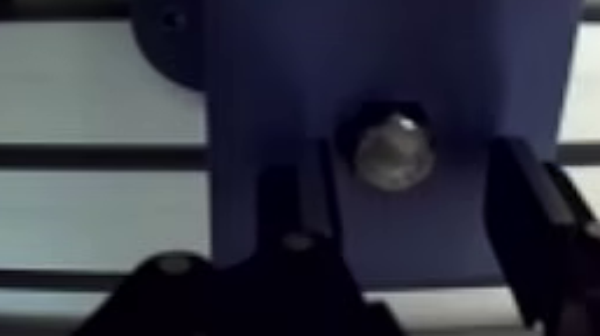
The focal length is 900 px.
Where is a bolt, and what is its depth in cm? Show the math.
Location: (393, 152)
Edges: (361, 176), (428, 133)
Size in pixels = sqrt((428 - 361)^2 + (176 - 133)^2) = 80 px
Actual size ≈ 1.6 cm
Depth = focal length * actual size / size in pixels = 900 * 1.6 / 80 = 18.0 cm
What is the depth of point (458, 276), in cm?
19.4
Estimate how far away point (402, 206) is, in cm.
18.7
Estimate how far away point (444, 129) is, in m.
0.179
